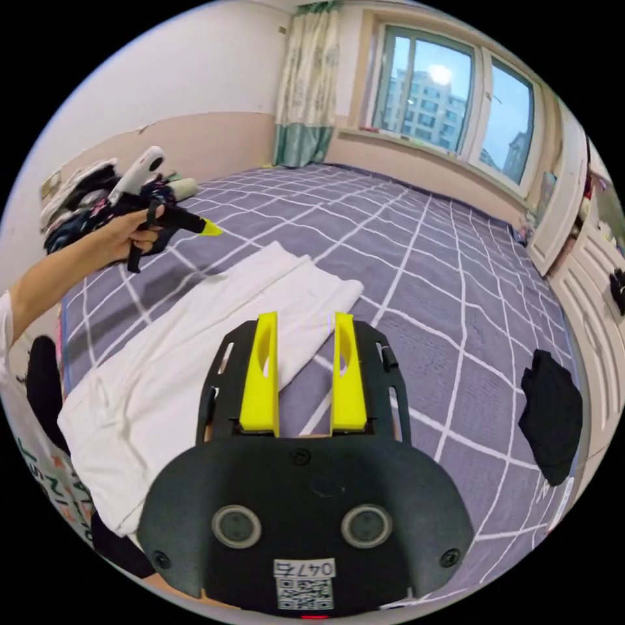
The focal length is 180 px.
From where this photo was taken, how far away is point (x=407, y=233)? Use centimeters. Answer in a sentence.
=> The camera sees point (x=407, y=233) at a depth of 77.1 cm.
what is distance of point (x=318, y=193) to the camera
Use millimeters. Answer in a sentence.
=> The camera is separated from point (x=318, y=193) by 1007 mm.
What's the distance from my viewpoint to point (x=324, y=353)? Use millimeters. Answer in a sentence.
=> The camera is separated from point (x=324, y=353) by 363 mm.
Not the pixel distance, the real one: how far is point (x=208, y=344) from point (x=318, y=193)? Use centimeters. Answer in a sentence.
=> Point (x=318, y=193) lies at a distance from point (x=208, y=344) of about 110.0 cm.
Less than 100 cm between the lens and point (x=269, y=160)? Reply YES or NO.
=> NO
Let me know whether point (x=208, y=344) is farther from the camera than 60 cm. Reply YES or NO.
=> NO
